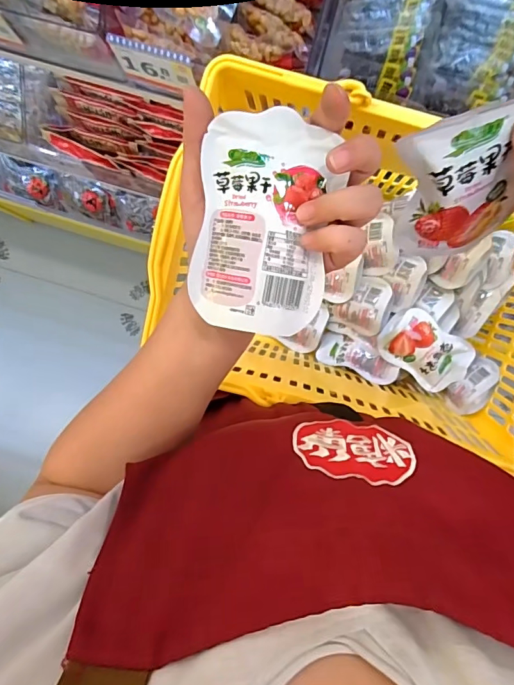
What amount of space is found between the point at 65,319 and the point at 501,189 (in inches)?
62.34

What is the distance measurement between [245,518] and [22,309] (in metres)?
1.570

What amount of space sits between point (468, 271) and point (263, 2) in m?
0.387

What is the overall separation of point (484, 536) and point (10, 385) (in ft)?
5.627

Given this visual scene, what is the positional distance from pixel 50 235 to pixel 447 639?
1606 mm

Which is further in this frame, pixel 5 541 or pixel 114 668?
pixel 5 541

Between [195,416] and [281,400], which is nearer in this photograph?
[195,416]

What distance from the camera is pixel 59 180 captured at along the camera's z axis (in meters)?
0.931

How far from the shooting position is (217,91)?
450 millimetres

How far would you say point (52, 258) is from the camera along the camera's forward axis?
1532 millimetres

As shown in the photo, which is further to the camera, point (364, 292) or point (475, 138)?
point (364, 292)

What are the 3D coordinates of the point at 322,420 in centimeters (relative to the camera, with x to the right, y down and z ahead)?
(4.5, 5.4, 30.6)

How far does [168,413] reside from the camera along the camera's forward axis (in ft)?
1.060

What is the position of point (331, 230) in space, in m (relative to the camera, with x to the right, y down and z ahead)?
(0.042, -0.063, 0.250)

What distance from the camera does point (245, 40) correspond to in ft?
1.540

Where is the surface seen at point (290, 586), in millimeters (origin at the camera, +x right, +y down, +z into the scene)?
(14, 99, 180)

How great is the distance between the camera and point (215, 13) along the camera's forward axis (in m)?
0.447

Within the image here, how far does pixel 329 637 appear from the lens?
18.0cm

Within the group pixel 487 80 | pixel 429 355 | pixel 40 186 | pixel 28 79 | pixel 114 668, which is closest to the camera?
pixel 114 668

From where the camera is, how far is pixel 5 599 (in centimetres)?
17.6

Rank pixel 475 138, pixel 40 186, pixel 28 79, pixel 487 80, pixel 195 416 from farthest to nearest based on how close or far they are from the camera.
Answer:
pixel 40 186, pixel 28 79, pixel 487 80, pixel 195 416, pixel 475 138

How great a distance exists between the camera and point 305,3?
489mm

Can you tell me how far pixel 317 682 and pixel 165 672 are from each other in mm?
57
